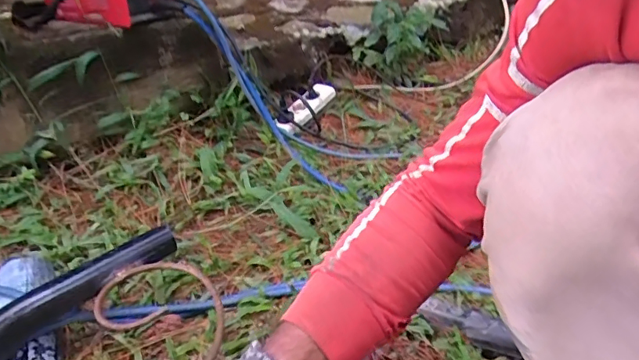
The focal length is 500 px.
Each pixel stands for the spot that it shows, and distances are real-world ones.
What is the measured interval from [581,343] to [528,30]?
0.582 feet

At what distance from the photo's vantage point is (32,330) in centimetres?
57.5

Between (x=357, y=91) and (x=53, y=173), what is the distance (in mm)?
674

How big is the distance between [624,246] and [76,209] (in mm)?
851

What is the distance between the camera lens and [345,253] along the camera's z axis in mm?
392

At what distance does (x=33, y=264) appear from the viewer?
70.2 centimetres

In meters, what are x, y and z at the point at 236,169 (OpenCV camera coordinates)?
(-0.161, -0.021, 0.979)

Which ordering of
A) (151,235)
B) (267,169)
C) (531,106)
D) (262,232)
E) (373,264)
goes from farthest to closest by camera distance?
(267,169), (262,232), (151,235), (373,264), (531,106)

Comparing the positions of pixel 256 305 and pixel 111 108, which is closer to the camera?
pixel 256 305

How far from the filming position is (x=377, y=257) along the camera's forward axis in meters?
0.386

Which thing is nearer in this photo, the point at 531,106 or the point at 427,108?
the point at 531,106

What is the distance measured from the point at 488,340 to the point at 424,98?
735mm

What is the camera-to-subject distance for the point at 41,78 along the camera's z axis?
0.830 metres

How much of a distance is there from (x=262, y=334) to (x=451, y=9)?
1.093m

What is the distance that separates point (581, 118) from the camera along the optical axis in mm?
243

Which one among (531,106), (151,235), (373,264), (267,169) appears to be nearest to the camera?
(531,106)

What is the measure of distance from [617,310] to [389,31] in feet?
3.313

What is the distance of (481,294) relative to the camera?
28.92 inches

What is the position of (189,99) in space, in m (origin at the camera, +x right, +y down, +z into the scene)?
(-0.260, -0.163, 1.006)

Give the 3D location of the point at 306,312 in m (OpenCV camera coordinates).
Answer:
(-0.009, 0.097, 0.367)

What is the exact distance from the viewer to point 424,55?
1360 millimetres

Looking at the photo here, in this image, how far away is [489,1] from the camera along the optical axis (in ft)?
4.842

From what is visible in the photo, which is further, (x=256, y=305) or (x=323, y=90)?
(x=323, y=90)
